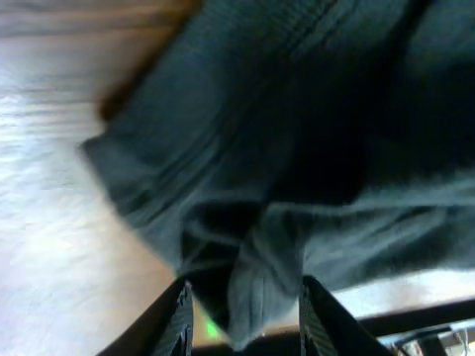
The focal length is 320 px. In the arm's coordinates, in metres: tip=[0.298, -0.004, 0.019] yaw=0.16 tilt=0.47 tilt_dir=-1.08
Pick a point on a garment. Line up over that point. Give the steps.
Garment: at (330, 146)
Going straight down, the gripper lands at: (233, 213)
Offset right in the image ≈ 0.031 m
Offset up in the image ≈ 0.024 m
Image right, in the arm's axes = (cos(yaw), sin(yaw)) = (cos(0.16), sin(0.16)) = (0.987, 0.159)
Image up, in the arm's axes = (-sin(yaw), cos(yaw)) = (-0.159, 0.987)
Move = offset right × image right + offset up × image up = 0.031 × (0.987, 0.159) + 0.024 × (-0.159, 0.987) = (0.027, 0.029) m
New position = tip + move = (0.298, -0.004) + (0.027, 0.029) = (0.325, 0.025) m
Distance to move = √(0.027² + 0.029²) = 0.040 m
Already lined up (within 0.02 m)? 0.040 ≥ 0.02, so no
